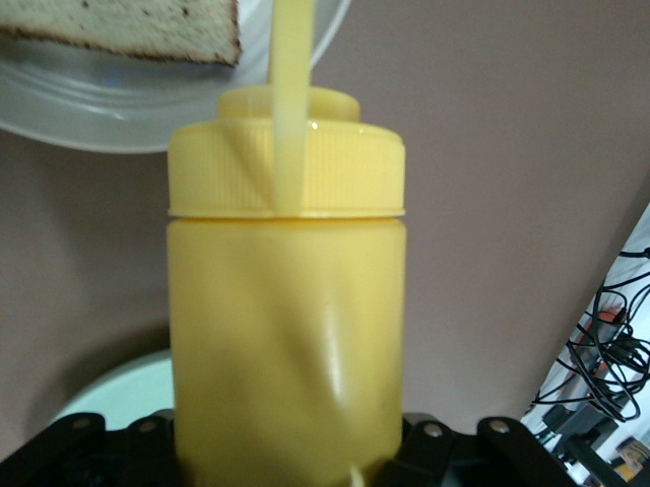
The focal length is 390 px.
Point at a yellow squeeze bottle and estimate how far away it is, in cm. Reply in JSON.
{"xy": [285, 235], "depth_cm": 7.3}
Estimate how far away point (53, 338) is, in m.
0.236
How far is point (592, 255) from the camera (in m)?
0.446
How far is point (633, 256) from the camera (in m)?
0.477
